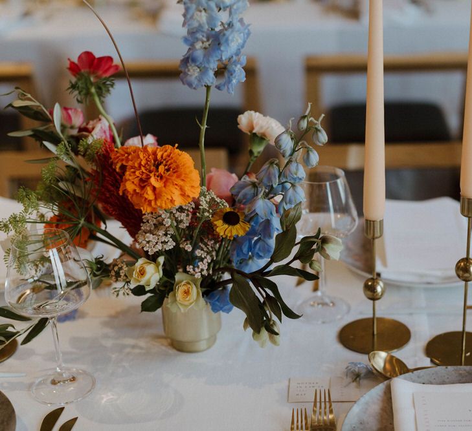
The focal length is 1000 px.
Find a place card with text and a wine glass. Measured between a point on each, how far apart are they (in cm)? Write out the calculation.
Place card with text: pixel (305, 388), depth ≈ 119.0 cm
Wine glass: pixel (49, 297), depth ≈ 115.2 cm
Gap across the image ≈ 31.9 cm
Depth gap = 119.0 − 115.2 = 3.8 cm
Total distance = √(gap across the image² + depth gap²) = √(31.9² + 3.8²) = 32.1 cm
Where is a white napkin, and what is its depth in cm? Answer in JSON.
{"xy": [422, 240], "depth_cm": 147.1}
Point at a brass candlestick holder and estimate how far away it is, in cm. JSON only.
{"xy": [374, 325], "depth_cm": 124.0}
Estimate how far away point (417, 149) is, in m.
1.816
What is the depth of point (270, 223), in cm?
113.5
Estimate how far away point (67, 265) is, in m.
1.138
